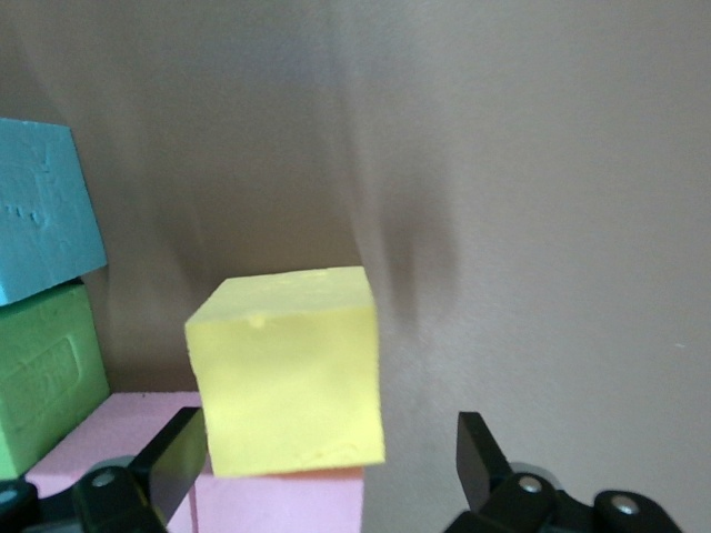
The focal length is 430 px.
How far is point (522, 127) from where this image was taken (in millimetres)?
180

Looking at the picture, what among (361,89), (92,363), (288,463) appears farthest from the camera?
(92,363)

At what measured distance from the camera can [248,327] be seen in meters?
0.131

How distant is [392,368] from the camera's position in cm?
20.7

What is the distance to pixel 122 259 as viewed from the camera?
0.639 feet

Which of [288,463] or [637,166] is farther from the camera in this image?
[637,166]

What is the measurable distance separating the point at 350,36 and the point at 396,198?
67mm

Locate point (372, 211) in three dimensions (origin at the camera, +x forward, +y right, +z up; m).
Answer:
(0.189, 0.006, 0.026)

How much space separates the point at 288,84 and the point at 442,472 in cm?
20.0

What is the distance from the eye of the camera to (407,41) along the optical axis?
172mm

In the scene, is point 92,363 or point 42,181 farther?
point 92,363

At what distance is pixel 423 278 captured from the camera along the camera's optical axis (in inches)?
7.73

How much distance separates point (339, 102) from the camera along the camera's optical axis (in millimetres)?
178

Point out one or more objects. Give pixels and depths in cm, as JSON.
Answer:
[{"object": "blue block", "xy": [39, 211], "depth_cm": 15.9}]

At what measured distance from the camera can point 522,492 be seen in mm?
103

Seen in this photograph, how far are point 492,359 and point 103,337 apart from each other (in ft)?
0.612

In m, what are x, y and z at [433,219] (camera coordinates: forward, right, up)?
(0.190, 0.033, 0.023)

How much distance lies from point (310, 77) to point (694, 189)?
172 millimetres
